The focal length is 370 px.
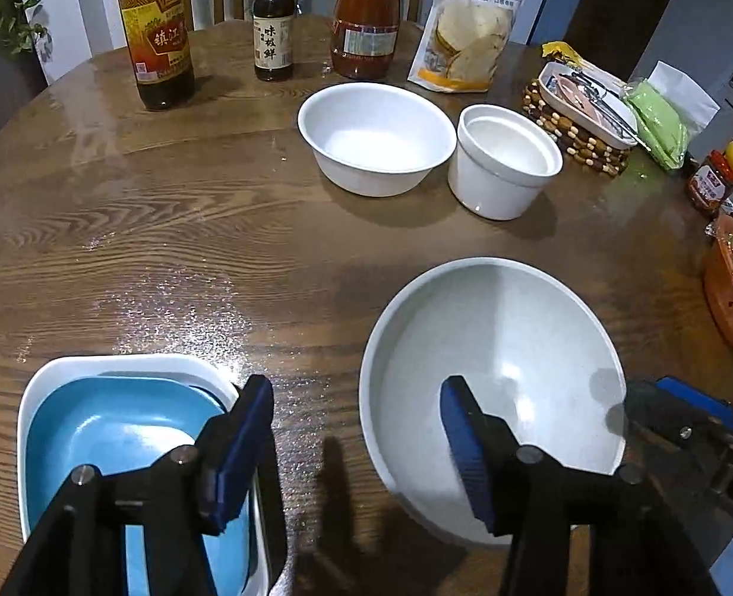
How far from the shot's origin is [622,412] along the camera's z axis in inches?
5.80

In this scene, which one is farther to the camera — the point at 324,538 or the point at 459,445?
the point at 324,538

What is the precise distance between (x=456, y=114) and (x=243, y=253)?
0.888ft

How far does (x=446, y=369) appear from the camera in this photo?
7.68 inches

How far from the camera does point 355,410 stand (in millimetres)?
192

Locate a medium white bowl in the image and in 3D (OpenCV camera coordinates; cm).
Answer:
[374, 138], at (0.7, -13.6, 28.9)

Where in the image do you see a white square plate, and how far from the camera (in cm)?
(62, 371), 14.0 cm

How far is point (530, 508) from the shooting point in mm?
60

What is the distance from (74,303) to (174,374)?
11.6 cm

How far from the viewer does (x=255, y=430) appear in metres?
0.097

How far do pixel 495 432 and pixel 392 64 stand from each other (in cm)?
44.4

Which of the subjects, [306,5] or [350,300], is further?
[306,5]

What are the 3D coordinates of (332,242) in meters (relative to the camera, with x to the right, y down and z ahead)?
(-0.023, -0.038, 0.243)

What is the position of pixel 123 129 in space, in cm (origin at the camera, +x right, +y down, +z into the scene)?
(-24.7, -17.1, 28.1)

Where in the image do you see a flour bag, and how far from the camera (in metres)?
(472, 27), 0.291 metres

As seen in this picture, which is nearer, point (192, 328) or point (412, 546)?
point (412, 546)

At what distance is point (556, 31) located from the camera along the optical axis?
2.383 m

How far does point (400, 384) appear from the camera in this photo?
0.568 feet

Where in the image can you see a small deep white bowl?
(506,164)

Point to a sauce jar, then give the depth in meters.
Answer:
(366, 15), 0.285 meters

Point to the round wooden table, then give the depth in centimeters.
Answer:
(181,235), 23.0 centimeters

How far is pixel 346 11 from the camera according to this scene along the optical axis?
0.285 m

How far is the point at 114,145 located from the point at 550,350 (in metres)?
0.400
